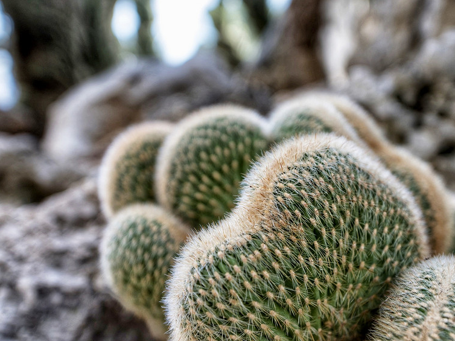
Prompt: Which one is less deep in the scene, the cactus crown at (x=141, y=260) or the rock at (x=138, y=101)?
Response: the cactus crown

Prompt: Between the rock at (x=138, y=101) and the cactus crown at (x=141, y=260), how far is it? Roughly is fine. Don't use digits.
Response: fourteen inches

